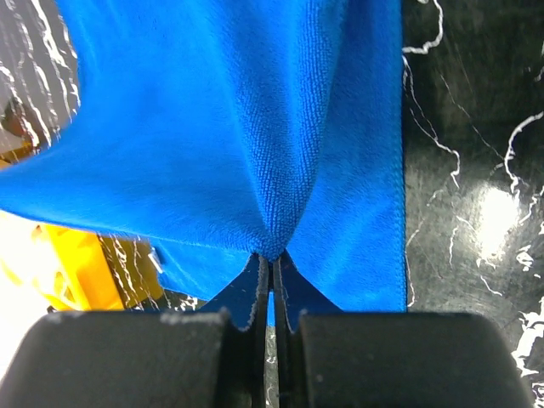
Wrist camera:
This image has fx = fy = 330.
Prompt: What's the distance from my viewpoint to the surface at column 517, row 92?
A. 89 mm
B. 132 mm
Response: B

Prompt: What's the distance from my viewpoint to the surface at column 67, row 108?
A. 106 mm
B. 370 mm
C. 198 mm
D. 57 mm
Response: B

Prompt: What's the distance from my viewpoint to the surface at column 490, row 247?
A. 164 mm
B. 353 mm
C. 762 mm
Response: A

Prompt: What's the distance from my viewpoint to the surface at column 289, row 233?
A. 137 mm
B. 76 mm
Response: A

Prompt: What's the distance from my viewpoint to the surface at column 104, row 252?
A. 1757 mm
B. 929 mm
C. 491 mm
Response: C

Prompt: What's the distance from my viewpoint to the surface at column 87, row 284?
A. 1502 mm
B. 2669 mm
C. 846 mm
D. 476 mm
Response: D

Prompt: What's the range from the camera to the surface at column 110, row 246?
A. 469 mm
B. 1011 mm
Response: A

